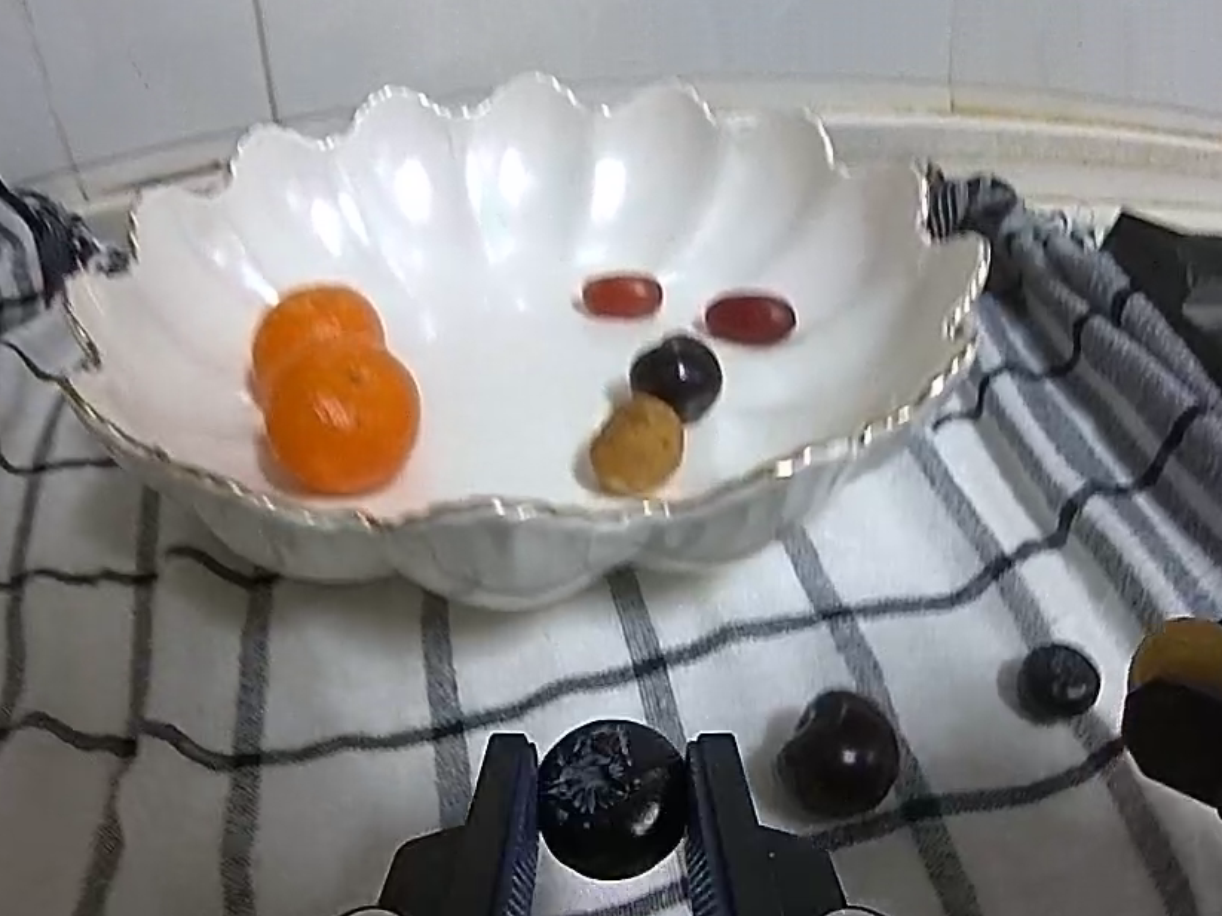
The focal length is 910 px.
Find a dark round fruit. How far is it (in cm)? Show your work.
Pixel: (615, 808)
Endpoints: (613, 720), (613, 879)
Apparent size = 879 - 720 = 159 px
Real size ≈ 2.2 cm
Distance from the camera = focal length · real size / apparent size = 910 · 2.2 / 159 = 12.6 cm
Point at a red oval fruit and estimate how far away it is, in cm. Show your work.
Pixel: (755, 319)
Endpoints: (704, 318), (796, 318)
Apparent size = 796 - 704 = 92 px
Real size ≈ 3.3 cm
Distance from the camera = focal length · real size / apparent size = 910 · 3.3 / 92 = 32.6 cm
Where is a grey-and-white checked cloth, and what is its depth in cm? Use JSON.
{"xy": [12, 741], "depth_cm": 20.6}
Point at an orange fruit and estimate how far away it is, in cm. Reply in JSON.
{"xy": [342, 413], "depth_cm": 24.5}
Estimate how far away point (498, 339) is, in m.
0.326
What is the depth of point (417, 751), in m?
0.210
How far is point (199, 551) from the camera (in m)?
0.255
